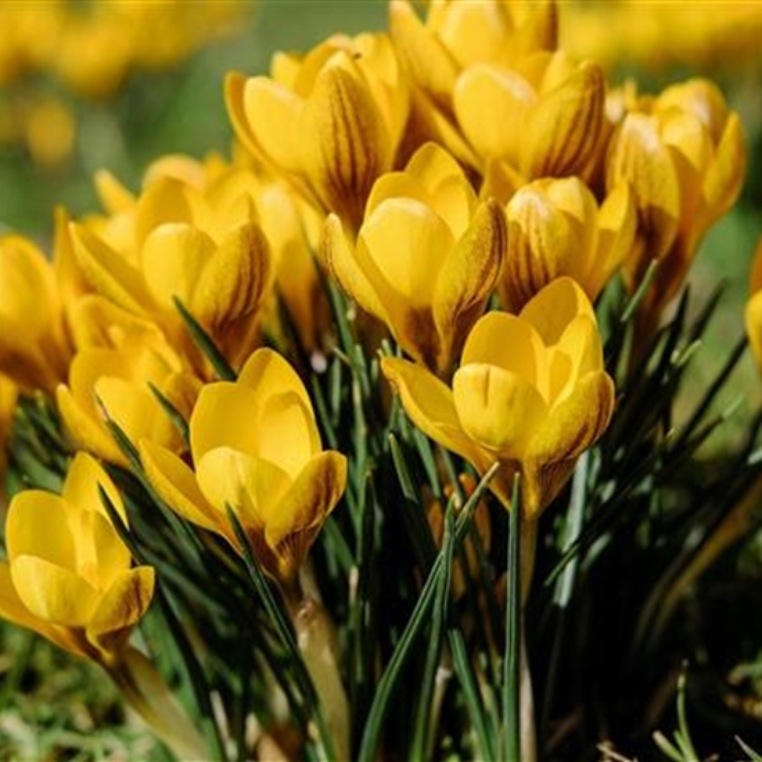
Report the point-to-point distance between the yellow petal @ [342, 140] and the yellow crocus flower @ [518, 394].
They're about 67 millimeters apart.
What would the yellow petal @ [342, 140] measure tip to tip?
My estimate is 30 millimeters.
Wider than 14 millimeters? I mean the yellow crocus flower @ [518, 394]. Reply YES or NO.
YES
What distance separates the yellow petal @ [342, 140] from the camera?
The yellow petal @ [342, 140] sits about 389 millimeters away.
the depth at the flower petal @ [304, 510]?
Roughly 354 millimeters from the viewpoint.
